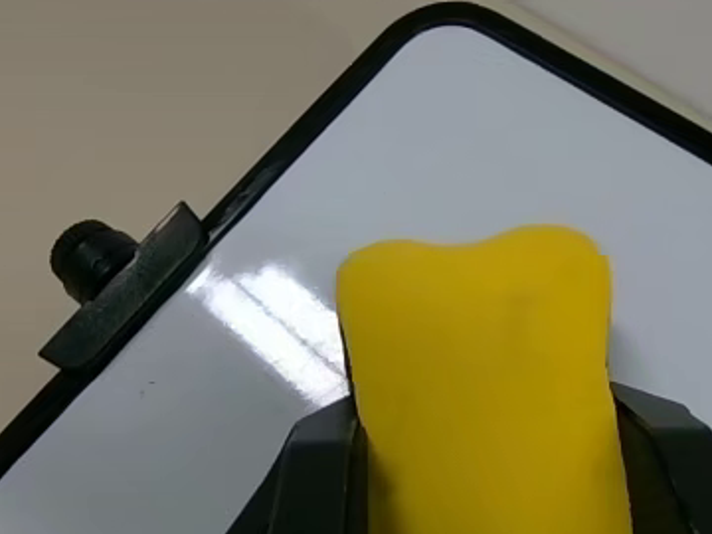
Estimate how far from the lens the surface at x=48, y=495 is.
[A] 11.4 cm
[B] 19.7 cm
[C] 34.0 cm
A
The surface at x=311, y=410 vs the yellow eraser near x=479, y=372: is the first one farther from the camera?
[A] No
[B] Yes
B
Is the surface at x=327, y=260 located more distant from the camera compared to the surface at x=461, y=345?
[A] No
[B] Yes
B
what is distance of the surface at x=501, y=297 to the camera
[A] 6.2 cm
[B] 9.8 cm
B
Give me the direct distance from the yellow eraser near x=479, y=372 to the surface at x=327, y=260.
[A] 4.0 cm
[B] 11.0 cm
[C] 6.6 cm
A
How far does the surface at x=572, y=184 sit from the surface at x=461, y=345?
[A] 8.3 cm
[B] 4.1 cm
B
